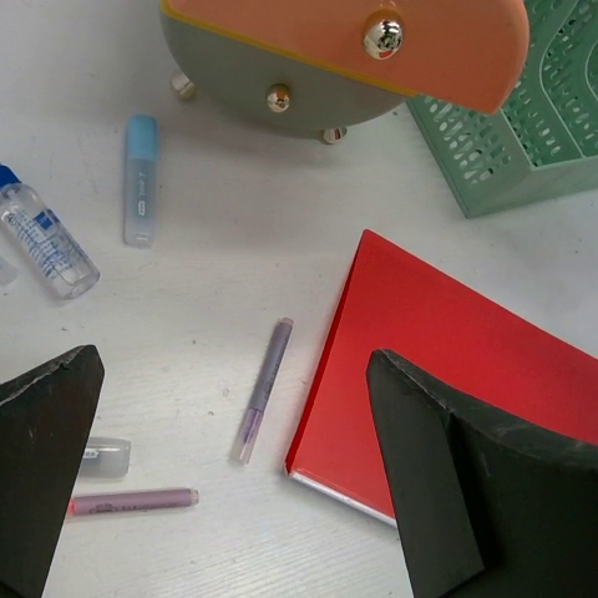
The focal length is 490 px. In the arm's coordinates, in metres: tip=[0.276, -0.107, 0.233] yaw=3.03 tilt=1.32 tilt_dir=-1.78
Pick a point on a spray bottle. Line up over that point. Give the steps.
Spray bottle: pixel (45, 237)
Spot straight below the gripper: (135, 449)
Error right in the image ≈ -0.080 m
Error up in the image ≈ 0.136 m
Image right, in the arm's axes = (cos(yaw), sin(yaw)) = (cos(3.03), sin(3.03)) = (-0.994, 0.111)
Image up, in the arm's axes = (-sin(yaw), cos(yaw)) = (-0.111, -0.994)
Move = error right * image right + error up * image up = -0.080 * (-0.994, 0.111) + 0.136 * (-0.111, -0.994) = (0.064, -0.144) m
Target = tip + move = (0.276, -0.107) + (0.064, -0.144) = (0.340, -0.251) m
Length of the move = sqrt(0.064^2 + (-0.144)^2) = 0.158 m
Lined up before the move (within 0.02 m)? 0.158 >= 0.02, so no
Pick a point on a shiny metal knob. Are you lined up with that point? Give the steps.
Shiny metal knob: pixel (383, 34)
Spot straight below the gripper: (135, 449)
Error right in the image ≈ 0.078 m
Error up in the image ≈ 0.184 m
Image right, in the arm's axes = (cos(yaw), sin(yaw)) = (cos(3.03), sin(3.03)) = (-0.994, 0.111)
Image up, in the arm's axes = (-sin(yaw), cos(yaw)) = (-0.111, -0.994)
Move = error right * image right + error up * image up = 0.078 * (-0.994, 0.111) + 0.184 * (-0.111, -0.994) = (-0.098, -0.174) m
Target = tip + move = (0.276, -0.107) + (-0.098, -0.174) = (0.178, -0.281) m
Length of the move = sqrt((-0.098)^2 + (-0.174)^2) = 0.200 m
Lined up (within 0.02 m)? 0.200 >= 0.02, so no
